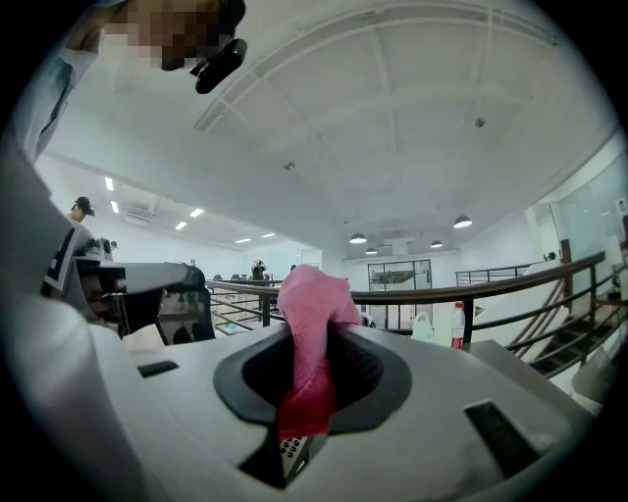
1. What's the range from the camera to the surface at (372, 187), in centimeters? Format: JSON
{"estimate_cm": 376.1}
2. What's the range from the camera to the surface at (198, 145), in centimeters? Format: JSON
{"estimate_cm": 175.0}
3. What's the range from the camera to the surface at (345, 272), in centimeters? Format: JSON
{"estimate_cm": 670.1}
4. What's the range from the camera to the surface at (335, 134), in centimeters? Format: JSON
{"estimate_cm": 229.3}
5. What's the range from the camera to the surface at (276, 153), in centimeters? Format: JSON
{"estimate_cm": 269.0}
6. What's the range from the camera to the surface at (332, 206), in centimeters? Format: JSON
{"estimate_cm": 481.3}
